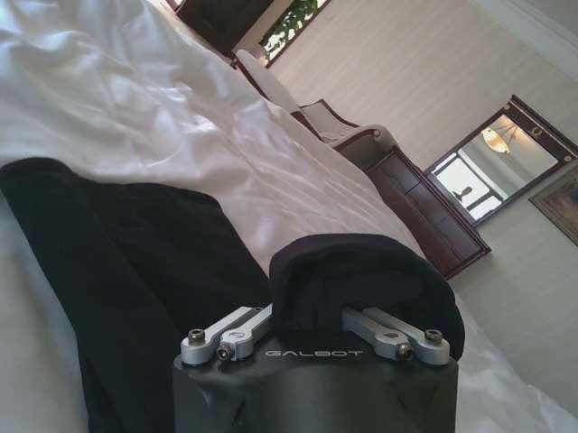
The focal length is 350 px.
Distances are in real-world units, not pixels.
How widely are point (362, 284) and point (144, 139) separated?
0.283 meters

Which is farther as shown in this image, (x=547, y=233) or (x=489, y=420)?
(x=547, y=233)

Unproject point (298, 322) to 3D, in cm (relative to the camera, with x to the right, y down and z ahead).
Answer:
(0.6, 4.5, 15.5)

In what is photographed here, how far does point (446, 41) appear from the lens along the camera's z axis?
3399mm

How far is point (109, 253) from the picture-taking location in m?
0.213

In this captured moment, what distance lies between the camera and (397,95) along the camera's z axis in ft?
11.745

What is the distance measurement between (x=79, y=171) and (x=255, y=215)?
0.196 metres

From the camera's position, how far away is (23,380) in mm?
156

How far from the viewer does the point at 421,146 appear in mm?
3422

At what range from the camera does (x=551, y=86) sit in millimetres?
2948

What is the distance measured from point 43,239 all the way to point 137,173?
0.389ft

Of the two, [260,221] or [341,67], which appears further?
[341,67]

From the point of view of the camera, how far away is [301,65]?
163.63 inches

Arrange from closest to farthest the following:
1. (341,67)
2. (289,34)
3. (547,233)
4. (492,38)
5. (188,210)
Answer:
(188,210) < (547,233) < (492,38) < (341,67) < (289,34)

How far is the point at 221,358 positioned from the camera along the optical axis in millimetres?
123

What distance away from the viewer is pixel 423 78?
3475mm

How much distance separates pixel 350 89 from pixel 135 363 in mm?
4024

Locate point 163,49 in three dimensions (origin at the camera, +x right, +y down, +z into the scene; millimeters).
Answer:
(-194, -271, 555)

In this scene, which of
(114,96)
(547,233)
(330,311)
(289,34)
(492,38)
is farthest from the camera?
(289,34)

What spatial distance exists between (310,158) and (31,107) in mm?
709

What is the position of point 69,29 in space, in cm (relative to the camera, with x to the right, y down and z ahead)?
(-25.2, -22.4, 40.9)

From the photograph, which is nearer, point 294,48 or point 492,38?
point 492,38

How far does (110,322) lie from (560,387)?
11.815 feet
